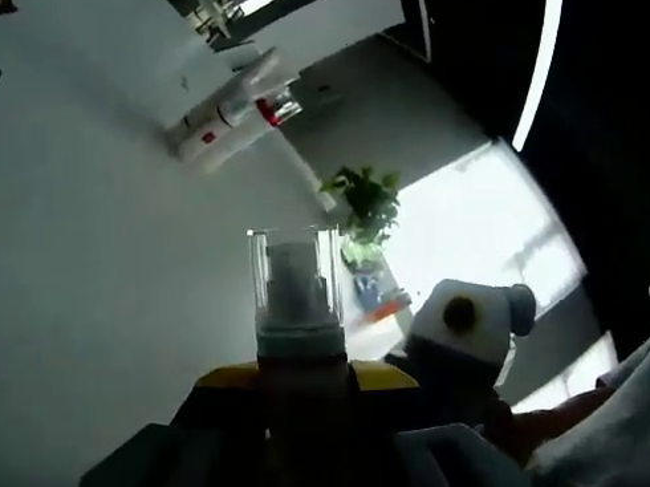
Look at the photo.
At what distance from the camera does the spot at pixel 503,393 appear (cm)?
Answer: The depth is 197.0 cm.
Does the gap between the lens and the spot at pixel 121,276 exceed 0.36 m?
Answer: No.
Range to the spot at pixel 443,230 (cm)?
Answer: Around 250.0 cm.
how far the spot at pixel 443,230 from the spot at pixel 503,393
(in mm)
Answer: approx 1713 mm
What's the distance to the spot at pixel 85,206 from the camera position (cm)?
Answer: Looks like 15.0 cm.
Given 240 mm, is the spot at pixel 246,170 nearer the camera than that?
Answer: No.
